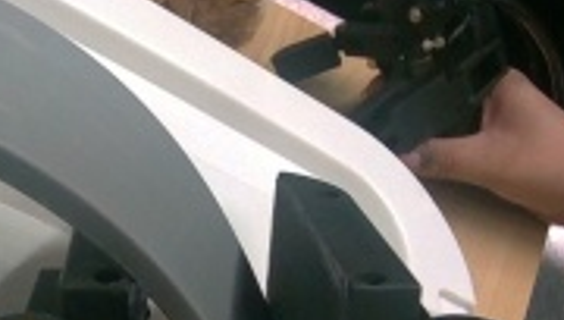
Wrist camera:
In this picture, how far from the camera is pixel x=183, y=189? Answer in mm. About 94 mm
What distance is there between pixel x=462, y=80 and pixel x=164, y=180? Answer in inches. About 11.7 in
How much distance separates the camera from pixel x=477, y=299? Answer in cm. About 38.9 cm
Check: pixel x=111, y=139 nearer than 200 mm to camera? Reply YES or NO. YES
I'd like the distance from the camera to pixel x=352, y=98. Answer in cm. About 47.7 cm
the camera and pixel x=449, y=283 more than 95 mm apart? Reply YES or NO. YES
